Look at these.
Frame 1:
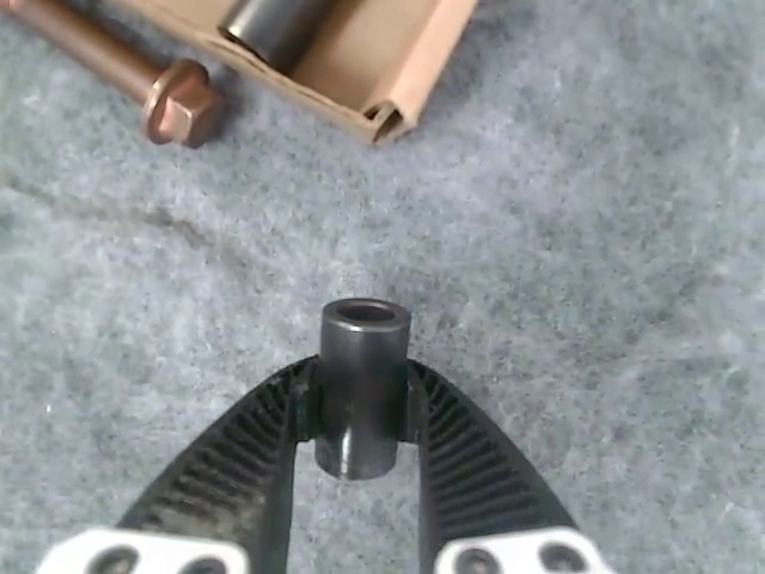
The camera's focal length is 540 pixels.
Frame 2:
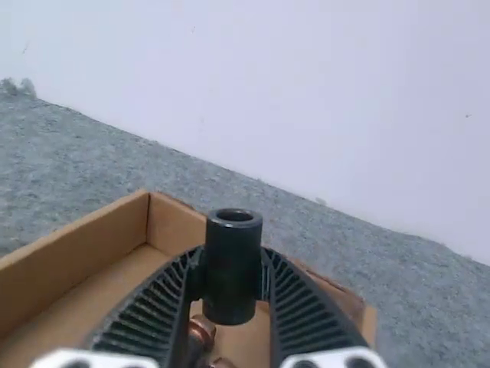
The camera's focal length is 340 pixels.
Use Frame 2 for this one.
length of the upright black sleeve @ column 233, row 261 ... 3.8 cm
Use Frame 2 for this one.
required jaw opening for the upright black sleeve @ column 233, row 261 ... 1.9 cm
